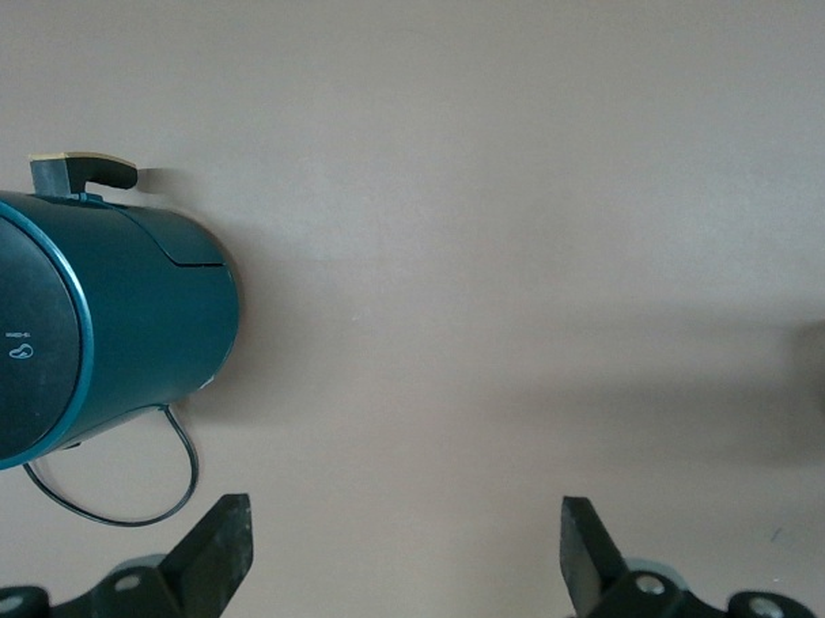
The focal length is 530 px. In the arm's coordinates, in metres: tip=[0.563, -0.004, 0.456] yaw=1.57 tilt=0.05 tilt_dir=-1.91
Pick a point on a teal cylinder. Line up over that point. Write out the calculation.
Teal cylinder: pixel (102, 332)
Going straight down, the gripper lands at: (449, 356)
Offset right in the image ≈ -0.250 m
Offset up in the image ≈ 0.051 m
Image right, in the arm's axes = (cos(yaw), sin(yaw)) = (cos(1.57), sin(1.57)) = (0.001, 1.000)
Image up, in the arm's axes = (-sin(yaw), cos(yaw)) = (-1.000, 0.001)
Move = offset right × image right + offset up × image up = -0.250 × (0.001, 1.000) + 0.051 × (-1.000, 0.001) = (-0.051, -0.250) m
New position = tip + move = (0.563, -0.004) + (-0.051, -0.250) = (0.512, -0.254) m
Length of the move = √((-0.051)² + (-0.250)²) = 0.255 m
Already lined up (within 0.02 m)? 0.255 ≥ 0.02, so no
